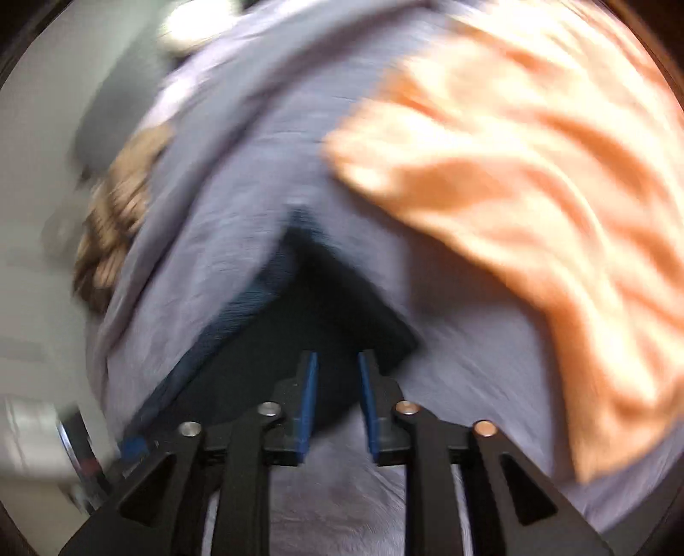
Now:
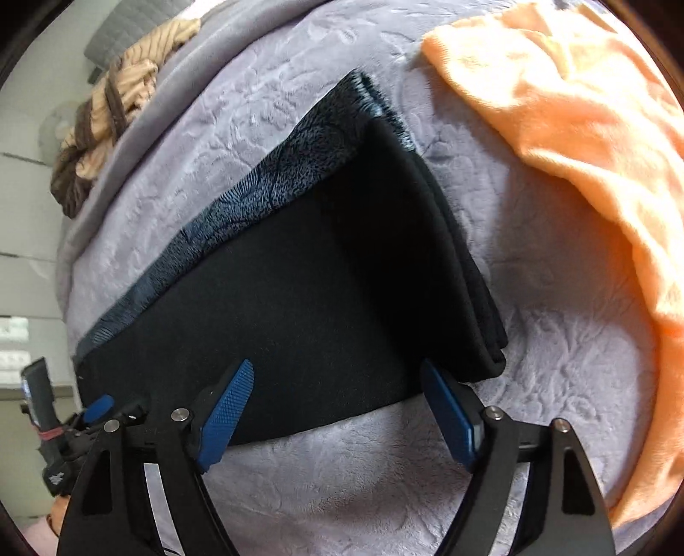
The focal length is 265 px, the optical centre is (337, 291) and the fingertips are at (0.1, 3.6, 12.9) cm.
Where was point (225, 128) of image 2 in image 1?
[219, 245]
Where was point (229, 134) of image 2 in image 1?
[223, 251]
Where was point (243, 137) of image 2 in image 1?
[233, 252]
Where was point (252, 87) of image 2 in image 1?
[228, 210]
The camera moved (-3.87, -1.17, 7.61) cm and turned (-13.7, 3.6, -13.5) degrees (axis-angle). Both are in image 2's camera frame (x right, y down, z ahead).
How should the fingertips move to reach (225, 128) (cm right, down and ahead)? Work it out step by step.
Match in image 1: (219, 245)
Lens distortion: too large to triangulate
Depth by eye ≈ 19.4 cm
Right of the camera ≈ -10.3 cm
Down from the camera ≈ -15.1 cm
From the fingertips = (right, down, depth) - fingertips = (-10.3, -15.1, 19.4) - (0.1, 3.6, 12.9) = (-10.4, -18.7, 6.5) cm
Between the fingers? no
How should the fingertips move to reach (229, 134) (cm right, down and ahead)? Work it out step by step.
Match in image 1: (223, 251)
Lens distortion: too large to triangulate
Depth by eye ≈ 19.0 cm
Right of the camera ≈ -9.6 cm
Down from the camera ≈ -13.9 cm
From the fingertips = (right, down, depth) - fingertips = (-9.6, -13.9, 19.0) - (0.1, 3.6, 12.9) = (-9.7, -17.5, 6.1) cm
Between the fingers? no
